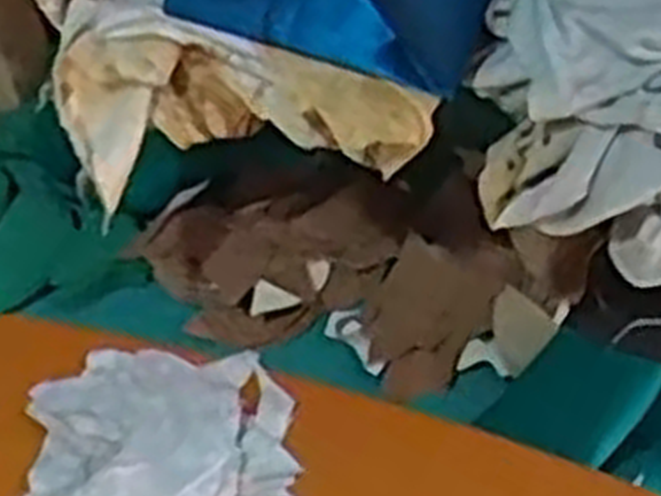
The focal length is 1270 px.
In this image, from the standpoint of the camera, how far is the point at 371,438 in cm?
75.4

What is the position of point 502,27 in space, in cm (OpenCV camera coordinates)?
(9.7, -12.5, 70.9)

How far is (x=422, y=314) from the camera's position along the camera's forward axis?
0.944 m

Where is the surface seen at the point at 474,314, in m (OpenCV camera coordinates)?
(0.105, 0.049, 0.925)

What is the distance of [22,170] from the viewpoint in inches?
42.32

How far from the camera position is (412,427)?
0.753m

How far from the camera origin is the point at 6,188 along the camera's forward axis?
1067 mm

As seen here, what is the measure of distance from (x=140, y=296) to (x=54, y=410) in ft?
0.658

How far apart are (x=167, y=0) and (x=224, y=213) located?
0.280m

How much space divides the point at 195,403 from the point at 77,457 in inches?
2.82

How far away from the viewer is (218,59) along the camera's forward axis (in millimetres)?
756

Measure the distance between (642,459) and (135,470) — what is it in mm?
318

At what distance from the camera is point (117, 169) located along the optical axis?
80.5cm

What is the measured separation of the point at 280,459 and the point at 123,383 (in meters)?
0.113

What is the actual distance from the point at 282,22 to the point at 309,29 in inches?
0.61

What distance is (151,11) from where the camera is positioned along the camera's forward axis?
29.58 inches

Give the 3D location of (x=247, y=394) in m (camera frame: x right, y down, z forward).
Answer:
(-0.048, 0.089, 0.795)

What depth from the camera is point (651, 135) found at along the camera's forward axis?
0.656 m
